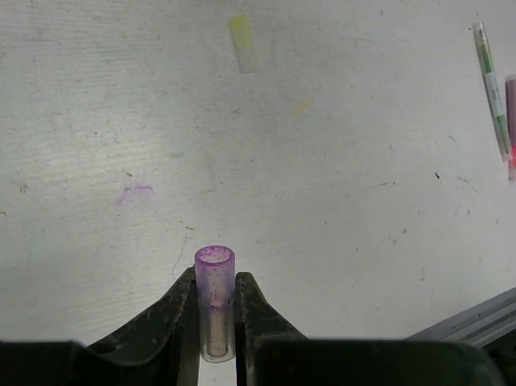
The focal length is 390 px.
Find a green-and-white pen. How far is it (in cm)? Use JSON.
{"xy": [489, 85], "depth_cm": 42.0}
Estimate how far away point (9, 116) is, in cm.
23.4
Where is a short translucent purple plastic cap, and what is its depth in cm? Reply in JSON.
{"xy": [214, 267], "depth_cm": 13.0}
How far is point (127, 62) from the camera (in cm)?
26.2
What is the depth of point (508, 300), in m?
0.46
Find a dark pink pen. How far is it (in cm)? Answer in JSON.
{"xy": [514, 120], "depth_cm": 43.9}
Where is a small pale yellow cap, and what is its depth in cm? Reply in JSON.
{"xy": [242, 42], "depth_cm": 29.8}
